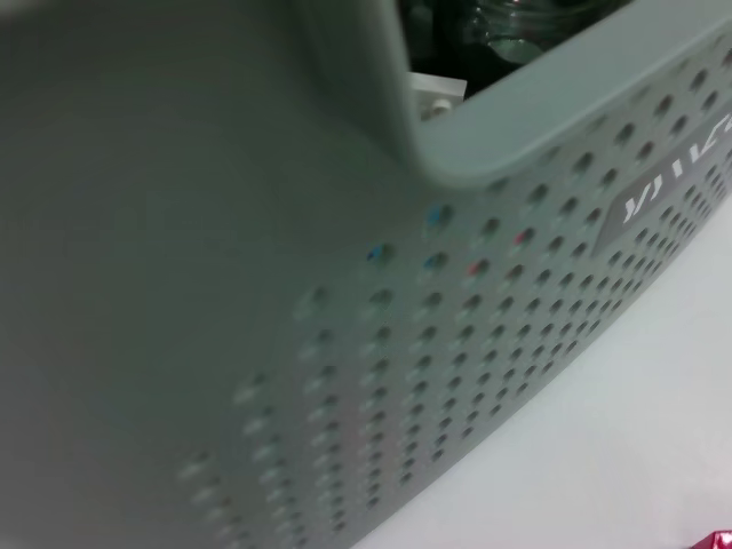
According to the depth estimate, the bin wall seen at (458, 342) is thirteen centimetres from the camera.
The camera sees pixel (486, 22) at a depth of twenty-eight centimetres.
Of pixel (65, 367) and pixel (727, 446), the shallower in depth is pixel (65, 367).
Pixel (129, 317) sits six centimetres from the camera.
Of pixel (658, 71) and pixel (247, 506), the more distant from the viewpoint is pixel (247, 506).
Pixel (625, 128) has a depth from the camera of eleven centimetres.
